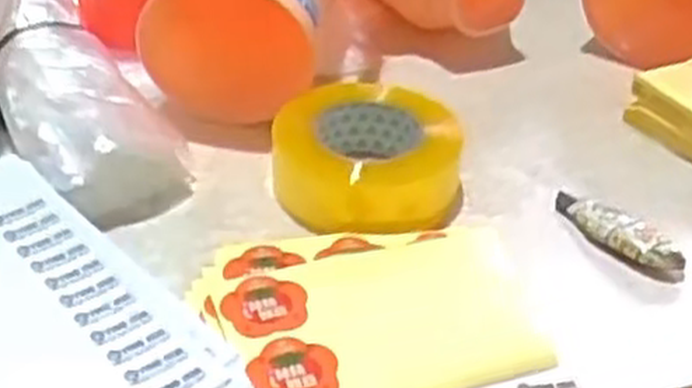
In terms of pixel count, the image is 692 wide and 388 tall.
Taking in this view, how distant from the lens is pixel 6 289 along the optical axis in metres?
0.597

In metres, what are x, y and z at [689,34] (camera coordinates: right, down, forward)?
(0.342, -0.159, 0.988)

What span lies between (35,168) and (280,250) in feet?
0.596

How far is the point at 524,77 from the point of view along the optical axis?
89.6 centimetres

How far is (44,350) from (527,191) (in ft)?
1.237

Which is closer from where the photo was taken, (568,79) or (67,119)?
(67,119)

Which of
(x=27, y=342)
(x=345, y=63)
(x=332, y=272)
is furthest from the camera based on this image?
(x=345, y=63)

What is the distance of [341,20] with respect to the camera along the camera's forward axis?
2.895ft

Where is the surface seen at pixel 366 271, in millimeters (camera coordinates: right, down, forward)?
(14, 51, 659)

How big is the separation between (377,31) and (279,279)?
33.0 cm

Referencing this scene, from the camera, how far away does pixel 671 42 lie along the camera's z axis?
3.263 feet

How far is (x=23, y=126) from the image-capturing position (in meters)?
0.711

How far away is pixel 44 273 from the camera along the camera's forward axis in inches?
23.86

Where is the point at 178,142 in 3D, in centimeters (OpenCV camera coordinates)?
(-12.6, -3.9, 75.3)

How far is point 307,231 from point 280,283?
0.068 meters

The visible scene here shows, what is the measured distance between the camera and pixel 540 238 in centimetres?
71.4

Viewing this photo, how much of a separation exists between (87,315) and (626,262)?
1.187 feet

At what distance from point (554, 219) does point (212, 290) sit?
259mm

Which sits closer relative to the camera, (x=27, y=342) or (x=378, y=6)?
(x=27, y=342)

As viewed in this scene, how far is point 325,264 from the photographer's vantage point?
2.171 feet

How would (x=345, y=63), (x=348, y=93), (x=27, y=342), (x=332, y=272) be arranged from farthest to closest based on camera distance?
(x=345, y=63), (x=348, y=93), (x=332, y=272), (x=27, y=342)

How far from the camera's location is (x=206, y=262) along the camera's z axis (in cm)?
68.0

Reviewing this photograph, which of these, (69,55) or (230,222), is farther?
(69,55)
